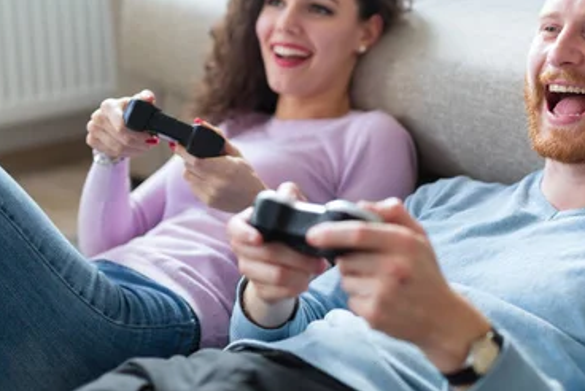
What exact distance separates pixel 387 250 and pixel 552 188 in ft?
1.82

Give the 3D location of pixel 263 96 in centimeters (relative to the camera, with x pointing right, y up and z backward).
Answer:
(-5, 16, -202)

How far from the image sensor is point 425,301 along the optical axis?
3.37 ft

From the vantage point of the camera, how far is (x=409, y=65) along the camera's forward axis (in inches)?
76.0

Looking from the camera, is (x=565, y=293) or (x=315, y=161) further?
(x=315, y=161)

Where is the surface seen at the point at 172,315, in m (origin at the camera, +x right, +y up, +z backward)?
(-0.15, -0.15, -1.59)

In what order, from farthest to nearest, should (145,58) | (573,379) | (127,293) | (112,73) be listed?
(112,73), (145,58), (127,293), (573,379)

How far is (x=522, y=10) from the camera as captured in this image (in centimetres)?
205

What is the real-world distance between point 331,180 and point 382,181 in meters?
0.08

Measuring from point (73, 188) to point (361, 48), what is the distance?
1.18 m

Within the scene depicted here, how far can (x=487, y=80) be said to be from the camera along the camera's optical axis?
1815mm

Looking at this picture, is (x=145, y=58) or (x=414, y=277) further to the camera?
(x=145, y=58)

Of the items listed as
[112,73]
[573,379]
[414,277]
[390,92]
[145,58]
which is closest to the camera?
[414,277]

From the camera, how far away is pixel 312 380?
3.88 feet

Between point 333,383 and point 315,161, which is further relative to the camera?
point 315,161

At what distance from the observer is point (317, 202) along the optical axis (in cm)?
181

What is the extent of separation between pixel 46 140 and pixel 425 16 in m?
1.50

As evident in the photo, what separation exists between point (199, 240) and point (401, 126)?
0.37 m

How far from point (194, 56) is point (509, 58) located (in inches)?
29.7

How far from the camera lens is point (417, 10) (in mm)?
2091

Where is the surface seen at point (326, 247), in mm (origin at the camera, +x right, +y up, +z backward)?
(28, -43, -1038)

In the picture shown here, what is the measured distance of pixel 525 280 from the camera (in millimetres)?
1385

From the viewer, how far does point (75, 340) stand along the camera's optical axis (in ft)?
4.98
